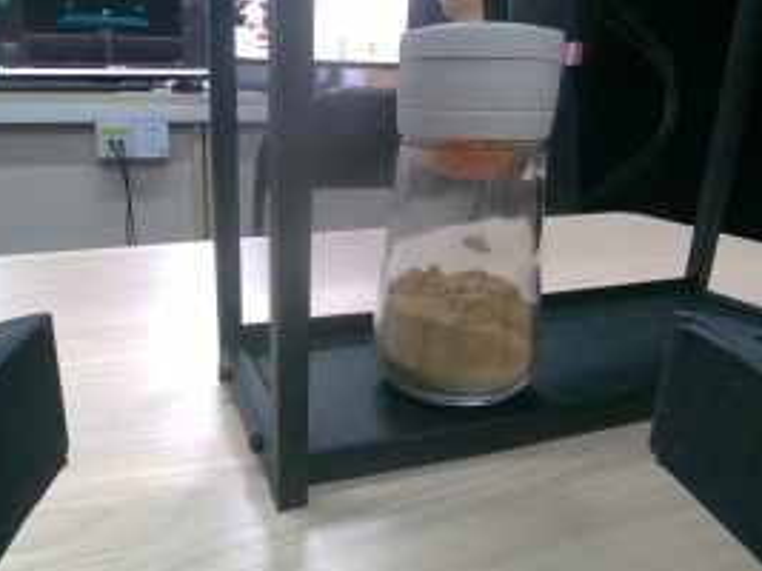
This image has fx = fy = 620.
Prompt: To grasp the white-lidded jar at column 480, row 69, what opening width is needed?
[1] 0.07 m
[2] 0.03 m
Response: 1

Prompt: how far away is the black rack at column 335, row 429 from the white-lidded jar at column 480, row 69
[1] 0.37 m
[2] 0.25 m
[3] 0.16 m
Response: 3

Prompt: What is the real-world size of the white-lidded jar at column 480, row 69 at its longest?
[1] 0.09 m
[2] 0.16 m
[3] 0.49 m
[4] 0.28 m
Response: 2

Prompt: Report the depth value at the white-lidded jar at column 480, row 69.
[1] 0.24 m
[2] 0.42 m
[3] 0.14 m
Response: 1

